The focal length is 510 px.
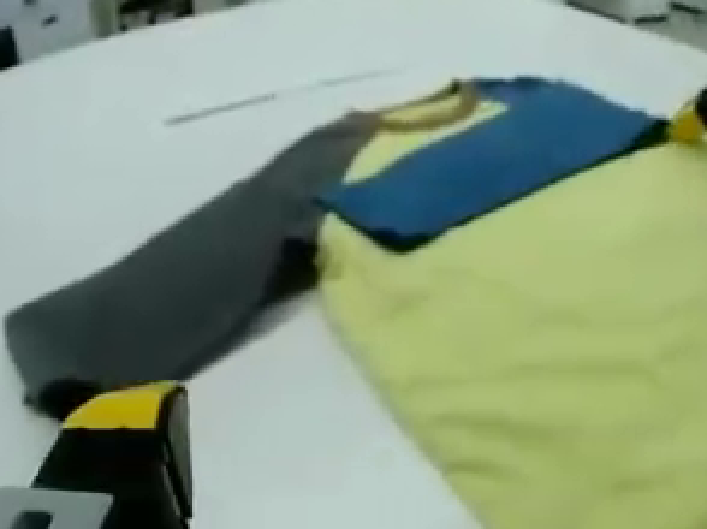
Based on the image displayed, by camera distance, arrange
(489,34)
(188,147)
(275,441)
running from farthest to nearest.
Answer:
(489,34)
(188,147)
(275,441)

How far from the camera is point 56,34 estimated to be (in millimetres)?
1934

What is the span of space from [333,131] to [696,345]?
337 mm

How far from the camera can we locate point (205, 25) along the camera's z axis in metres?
0.883

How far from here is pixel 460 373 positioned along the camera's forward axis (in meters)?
0.234

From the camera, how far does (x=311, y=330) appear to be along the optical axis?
272 mm

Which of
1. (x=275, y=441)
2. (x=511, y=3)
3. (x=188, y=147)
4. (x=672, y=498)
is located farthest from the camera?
(x=511, y=3)

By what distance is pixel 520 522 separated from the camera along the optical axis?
0.173 meters

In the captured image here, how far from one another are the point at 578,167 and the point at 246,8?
0.875 m

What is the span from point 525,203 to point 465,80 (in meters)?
0.230

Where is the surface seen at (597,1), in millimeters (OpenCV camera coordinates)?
(1930, -2142, 3402)

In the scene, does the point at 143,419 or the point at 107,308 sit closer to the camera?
the point at 143,419

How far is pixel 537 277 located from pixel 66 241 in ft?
1.131

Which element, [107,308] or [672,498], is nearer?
[672,498]

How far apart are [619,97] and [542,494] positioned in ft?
1.452

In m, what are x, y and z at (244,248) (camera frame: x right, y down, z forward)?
(-0.071, -0.008, 0.324)

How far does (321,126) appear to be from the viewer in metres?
0.452

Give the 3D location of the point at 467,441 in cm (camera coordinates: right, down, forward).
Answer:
(4.5, 7.7, 20.6)

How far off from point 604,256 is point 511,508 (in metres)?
0.171

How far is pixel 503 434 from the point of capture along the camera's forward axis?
0.671 feet

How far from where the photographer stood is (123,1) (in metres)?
3.849

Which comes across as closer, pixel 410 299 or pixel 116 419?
pixel 116 419

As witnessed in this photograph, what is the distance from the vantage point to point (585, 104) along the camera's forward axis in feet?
1.378
